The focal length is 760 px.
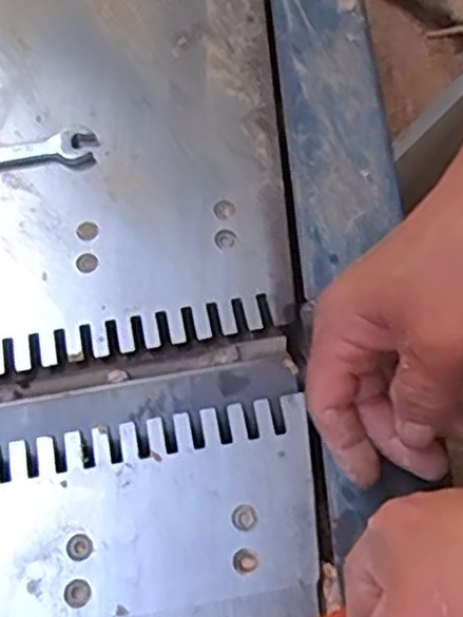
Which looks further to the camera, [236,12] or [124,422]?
[236,12]

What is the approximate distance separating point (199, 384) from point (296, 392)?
0.051 metres

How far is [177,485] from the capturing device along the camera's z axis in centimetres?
37.6

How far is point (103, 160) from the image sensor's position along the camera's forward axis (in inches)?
18.04

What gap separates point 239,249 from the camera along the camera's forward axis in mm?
433

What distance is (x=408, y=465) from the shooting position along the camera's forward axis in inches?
13.90

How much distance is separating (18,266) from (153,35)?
0.184 meters

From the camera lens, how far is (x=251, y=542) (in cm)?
36.5

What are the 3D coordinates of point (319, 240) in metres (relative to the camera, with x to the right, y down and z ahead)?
(0.050, -0.039, 0.436)

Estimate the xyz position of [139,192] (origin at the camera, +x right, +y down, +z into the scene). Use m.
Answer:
(-0.055, -0.069, 0.451)

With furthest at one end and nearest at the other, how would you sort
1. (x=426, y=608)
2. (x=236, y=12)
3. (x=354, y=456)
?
(x=236, y=12) → (x=354, y=456) → (x=426, y=608)

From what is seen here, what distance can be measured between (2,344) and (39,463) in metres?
0.070

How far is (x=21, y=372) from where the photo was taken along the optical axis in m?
0.402

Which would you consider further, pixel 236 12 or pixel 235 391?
pixel 236 12

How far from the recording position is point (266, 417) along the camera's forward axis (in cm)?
39.1

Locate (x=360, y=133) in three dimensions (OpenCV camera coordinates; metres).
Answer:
(0.079, -0.108, 0.470)

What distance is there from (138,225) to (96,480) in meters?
0.150

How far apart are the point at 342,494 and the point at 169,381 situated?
0.344 ft

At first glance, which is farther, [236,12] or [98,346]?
[236,12]

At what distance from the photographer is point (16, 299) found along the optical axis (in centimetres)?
41.8

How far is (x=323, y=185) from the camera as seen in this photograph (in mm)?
451

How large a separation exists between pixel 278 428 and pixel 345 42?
264mm

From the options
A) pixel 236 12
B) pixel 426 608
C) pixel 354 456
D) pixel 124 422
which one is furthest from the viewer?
pixel 236 12
